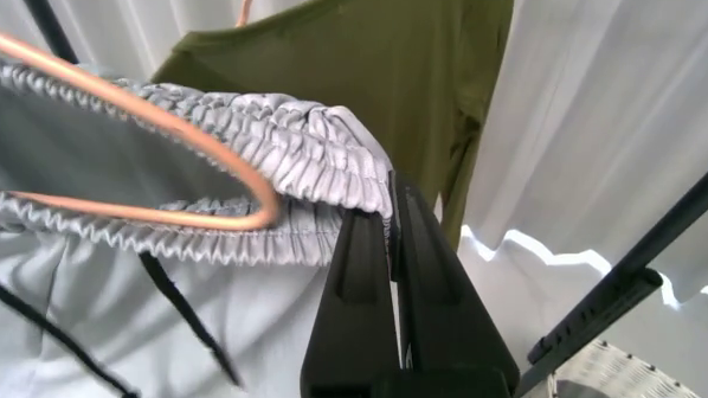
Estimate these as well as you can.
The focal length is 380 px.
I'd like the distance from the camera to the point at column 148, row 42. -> Approximately 3.8 ft.
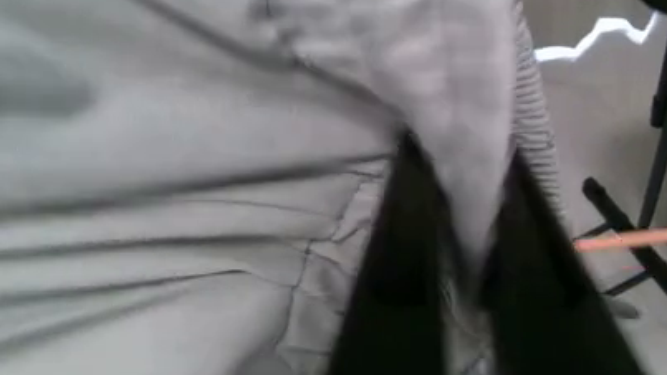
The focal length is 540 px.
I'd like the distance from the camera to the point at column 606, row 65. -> Approximately 4.8 ft.
